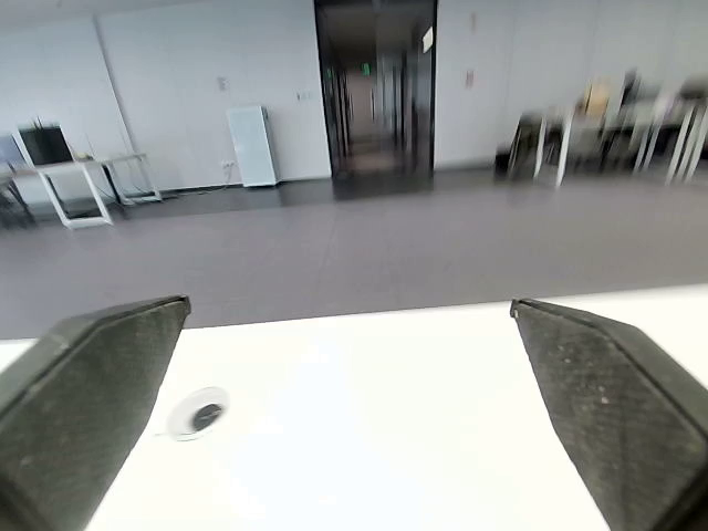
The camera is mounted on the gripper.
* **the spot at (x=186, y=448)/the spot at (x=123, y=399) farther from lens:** The spot at (x=186, y=448)
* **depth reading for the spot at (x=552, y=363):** 7.7 centimeters
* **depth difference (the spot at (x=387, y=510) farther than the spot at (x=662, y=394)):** 15.1 centimeters
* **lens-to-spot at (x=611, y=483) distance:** 6.0 centimeters
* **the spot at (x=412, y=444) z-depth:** 23.5 centimeters
